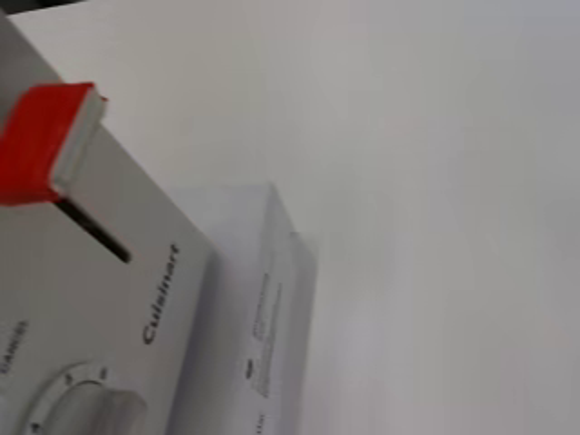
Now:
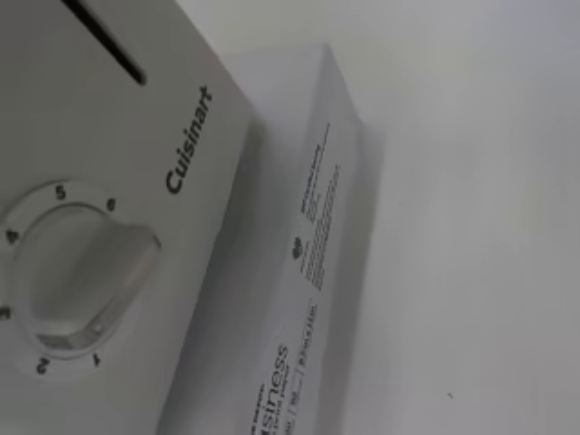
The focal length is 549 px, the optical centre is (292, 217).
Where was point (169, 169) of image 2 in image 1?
[145, 324]
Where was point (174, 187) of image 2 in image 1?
[149, 338]
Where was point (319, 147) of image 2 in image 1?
[267, 275]
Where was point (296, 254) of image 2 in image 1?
[248, 374]
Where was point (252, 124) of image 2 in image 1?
[210, 258]
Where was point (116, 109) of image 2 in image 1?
[108, 291]
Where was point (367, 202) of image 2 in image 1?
[305, 309]
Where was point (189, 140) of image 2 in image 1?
[161, 293]
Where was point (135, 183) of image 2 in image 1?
[121, 347]
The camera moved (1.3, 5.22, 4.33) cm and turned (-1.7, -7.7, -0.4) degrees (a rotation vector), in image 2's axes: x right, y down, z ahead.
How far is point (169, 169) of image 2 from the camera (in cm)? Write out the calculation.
Same point in image 1: (145, 324)
Lens distortion: small
Without the rotation = (145, 324) rotated by (1.7, 7.7, 0.4) degrees = (222, 304)
Parallax in y = 304 − 169 = 135 px
Pixels from centre = 304 − 217 = 87 px
Depth = (focal length × move down − pixels from centre × move ahead) / parallax = (549 × 5.22 − 87 × 4.33) / 135 = (2865.78 − 376.71) / 135 = 2489.07 / 135 = 18.4 cm
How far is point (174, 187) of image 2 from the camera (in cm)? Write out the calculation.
Same point in image 1: (149, 338)
Lens distortion: small
Without the rotation = (149, 338) rotated by (1.7, 7.7, 0.4) degrees = (225, 317)
Parallax in y = 317 − 187 = 130 px
Pixels from centre = 317 − 217 = 100 px
Depth = (focal length × move down − pixels from centre × move ahead) / parallax = (549 × 5.22 − 100 × 4.33) / 130 = (2865.78 − 433) / 130 = 2432.78 / 130 = 18.7 cm
